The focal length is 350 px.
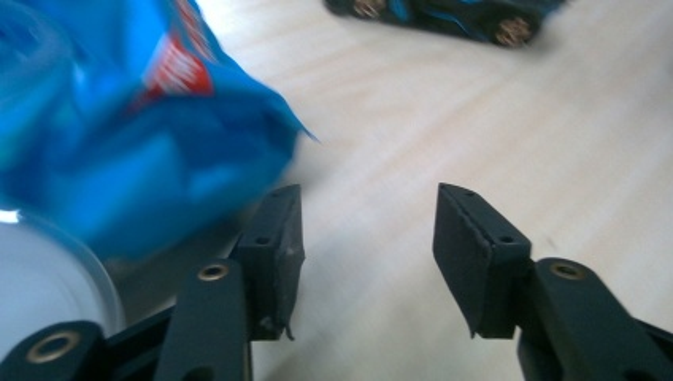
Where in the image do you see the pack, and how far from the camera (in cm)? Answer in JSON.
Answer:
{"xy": [157, 135], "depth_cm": 9.0}

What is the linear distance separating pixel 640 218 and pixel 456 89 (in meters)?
0.105

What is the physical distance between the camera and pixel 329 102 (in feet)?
0.561

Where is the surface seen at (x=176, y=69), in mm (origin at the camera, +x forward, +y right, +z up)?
(84, -39, 30)

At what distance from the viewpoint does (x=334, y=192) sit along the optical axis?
0.144 m

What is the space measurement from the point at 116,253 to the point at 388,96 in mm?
138

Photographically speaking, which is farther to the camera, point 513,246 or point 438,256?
point 438,256

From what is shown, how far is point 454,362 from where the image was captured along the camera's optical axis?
0.378 feet

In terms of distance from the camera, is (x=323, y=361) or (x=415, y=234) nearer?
(x=323, y=361)

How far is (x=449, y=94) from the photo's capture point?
185mm

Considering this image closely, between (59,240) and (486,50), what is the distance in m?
0.227

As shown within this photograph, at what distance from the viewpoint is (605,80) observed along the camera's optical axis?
21.1cm

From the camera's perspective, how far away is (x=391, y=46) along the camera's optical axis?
0.200 m

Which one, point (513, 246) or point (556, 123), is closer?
point (513, 246)

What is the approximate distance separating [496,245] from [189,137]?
0.082 metres

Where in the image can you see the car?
[451,15]

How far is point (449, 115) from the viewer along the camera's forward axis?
0.177 metres

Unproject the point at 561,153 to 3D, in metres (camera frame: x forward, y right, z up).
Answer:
(0.173, 0.113, 0.019)

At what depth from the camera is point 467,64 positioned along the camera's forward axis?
20.1 cm
